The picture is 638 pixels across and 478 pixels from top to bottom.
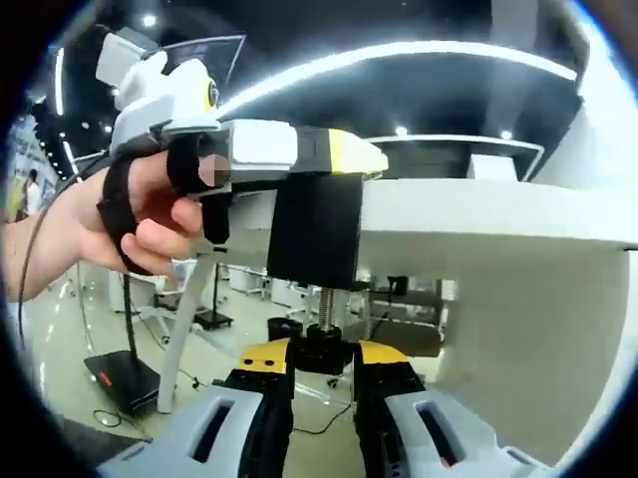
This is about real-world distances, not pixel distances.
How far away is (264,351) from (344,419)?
0.974 m

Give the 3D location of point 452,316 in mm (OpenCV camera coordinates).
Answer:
(548, 342, 779)

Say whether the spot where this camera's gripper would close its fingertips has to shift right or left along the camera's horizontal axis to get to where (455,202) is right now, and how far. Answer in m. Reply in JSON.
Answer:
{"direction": "right", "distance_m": 0.040}

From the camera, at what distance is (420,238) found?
0.295 ft

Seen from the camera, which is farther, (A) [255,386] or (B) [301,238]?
(B) [301,238]

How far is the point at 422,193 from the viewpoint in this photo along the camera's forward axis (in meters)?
0.081

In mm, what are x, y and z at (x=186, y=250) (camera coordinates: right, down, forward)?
(-88, 7, 109)

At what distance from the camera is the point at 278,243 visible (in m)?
0.107

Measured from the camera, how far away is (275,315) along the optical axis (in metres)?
2.285

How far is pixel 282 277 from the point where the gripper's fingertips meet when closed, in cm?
5.6

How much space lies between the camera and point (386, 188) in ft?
0.292

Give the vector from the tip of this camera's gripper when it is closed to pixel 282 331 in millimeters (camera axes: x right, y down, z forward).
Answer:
(-316, 548, 1144)

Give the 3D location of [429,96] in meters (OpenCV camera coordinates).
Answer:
(1.284, -1.842, 2.014)

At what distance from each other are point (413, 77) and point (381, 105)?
684mm

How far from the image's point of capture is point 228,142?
0.082m

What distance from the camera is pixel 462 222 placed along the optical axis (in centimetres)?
7.1

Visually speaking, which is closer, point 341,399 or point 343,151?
point 343,151

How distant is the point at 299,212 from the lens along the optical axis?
0.340ft

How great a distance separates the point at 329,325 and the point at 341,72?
278.5 centimetres

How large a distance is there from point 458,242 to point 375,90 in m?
2.887

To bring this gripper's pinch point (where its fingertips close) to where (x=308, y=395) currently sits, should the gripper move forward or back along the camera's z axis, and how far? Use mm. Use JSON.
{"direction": "forward", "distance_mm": 746}

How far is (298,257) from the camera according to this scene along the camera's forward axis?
0.099 m

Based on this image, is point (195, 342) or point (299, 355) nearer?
point (299, 355)

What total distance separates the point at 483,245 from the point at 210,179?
0.135 m

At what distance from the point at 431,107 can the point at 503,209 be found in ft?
10.025

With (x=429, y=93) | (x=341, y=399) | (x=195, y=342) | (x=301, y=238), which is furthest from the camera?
(x=429, y=93)

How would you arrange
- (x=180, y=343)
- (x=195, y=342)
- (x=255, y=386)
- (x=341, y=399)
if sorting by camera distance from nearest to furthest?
1. (x=255, y=386)
2. (x=180, y=343)
3. (x=341, y=399)
4. (x=195, y=342)
